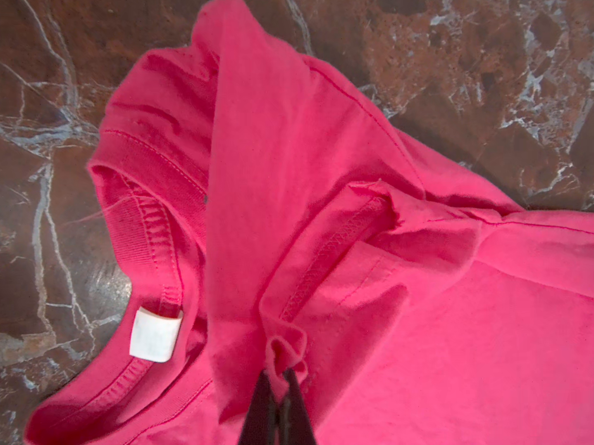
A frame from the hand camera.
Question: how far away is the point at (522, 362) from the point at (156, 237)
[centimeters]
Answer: 27.6 centimetres

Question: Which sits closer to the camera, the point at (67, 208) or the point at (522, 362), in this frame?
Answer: the point at (67, 208)

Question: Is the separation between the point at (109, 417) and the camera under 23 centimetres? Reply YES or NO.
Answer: YES

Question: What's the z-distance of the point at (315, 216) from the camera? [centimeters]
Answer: 15.6 centimetres

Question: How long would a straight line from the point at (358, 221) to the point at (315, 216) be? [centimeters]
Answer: 2.6 centimetres

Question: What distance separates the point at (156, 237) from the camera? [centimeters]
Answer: 13.2 centimetres

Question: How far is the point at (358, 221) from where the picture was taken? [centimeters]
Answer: 16.2 centimetres

